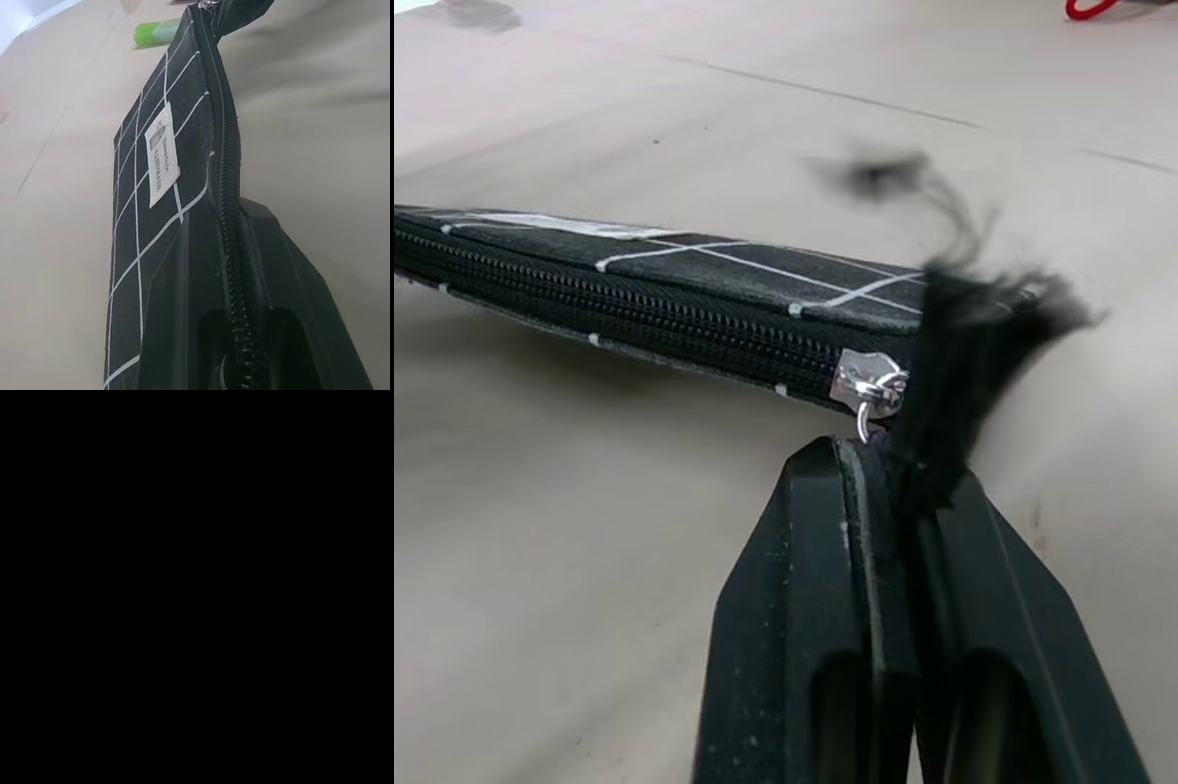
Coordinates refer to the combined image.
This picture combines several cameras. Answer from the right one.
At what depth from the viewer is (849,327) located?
0.307 ft

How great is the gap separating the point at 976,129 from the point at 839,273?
7.87 inches

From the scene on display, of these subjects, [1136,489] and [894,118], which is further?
[894,118]

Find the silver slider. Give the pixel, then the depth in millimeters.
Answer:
[868,382], 89 millimeters

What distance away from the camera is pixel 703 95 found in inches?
14.11

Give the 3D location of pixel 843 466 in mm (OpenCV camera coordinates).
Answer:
(7, 9, 77)

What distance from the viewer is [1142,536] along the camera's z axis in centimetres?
13.2

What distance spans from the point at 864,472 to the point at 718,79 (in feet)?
1.180

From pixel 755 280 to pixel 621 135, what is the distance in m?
0.256

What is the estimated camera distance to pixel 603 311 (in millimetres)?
116

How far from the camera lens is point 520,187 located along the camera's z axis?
0.301m

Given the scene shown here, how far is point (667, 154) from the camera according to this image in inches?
12.12

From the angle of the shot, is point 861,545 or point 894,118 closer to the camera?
point 861,545

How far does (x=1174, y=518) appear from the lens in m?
0.134

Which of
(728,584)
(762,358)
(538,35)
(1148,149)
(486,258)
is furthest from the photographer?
(538,35)

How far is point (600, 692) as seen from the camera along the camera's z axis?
12.5cm

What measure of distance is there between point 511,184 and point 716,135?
0.101 m

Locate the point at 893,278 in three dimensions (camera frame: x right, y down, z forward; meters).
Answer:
(0.021, -0.022, 0.125)
